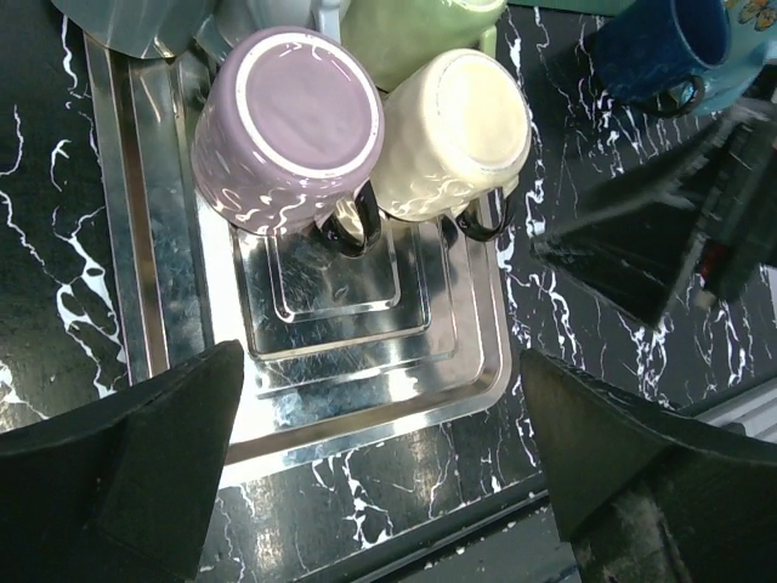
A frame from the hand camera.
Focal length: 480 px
1. Give the horizontal direction the dark blue mug at column 659, row 45 has to move in to be centred in the image.
(A) right (B) left
B
2. When the dark blue mug at column 659, row 45 is moved to the cream mug at column 457, row 142, does it go right or left in the photo?
(A) left (B) right
A
3. Toward the dark blue mug at column 659, row 45: does the cream mug at column 457, row 142 go closer to the camera or farther from the camera?
(A) farther (B) closer
A
4. On the screen, to get to the dark blue mug at column 659, row 45, which vertical direction does the cream mug at column 457, row 142 need to take?
(A) down (B) up
B
